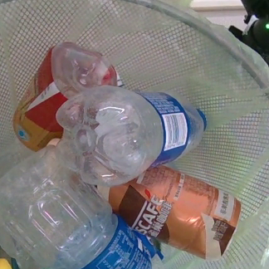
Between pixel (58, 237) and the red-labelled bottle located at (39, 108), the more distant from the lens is the red-labelled bottle located at (39, 108).
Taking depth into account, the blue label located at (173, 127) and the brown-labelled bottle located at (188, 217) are 7 cm apart.
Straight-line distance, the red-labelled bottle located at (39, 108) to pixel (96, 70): 5 cm.
